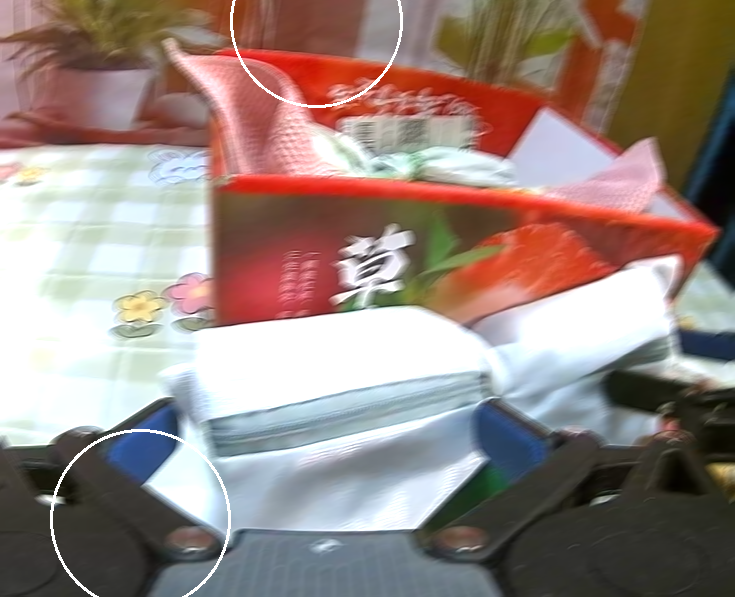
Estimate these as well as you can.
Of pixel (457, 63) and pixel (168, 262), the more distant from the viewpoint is pixel (457, 63).
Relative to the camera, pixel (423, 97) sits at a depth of 0.369 m.
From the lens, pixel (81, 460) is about 0.074 m away.
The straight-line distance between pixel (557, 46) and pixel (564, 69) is 0.035 m.
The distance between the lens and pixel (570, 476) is 0.077 m.
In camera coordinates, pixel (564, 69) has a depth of 0.545 m.
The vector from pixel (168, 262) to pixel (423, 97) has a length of 0.251 m.
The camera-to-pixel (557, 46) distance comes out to 0.523 m.
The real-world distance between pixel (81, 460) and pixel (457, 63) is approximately 0.601 m.
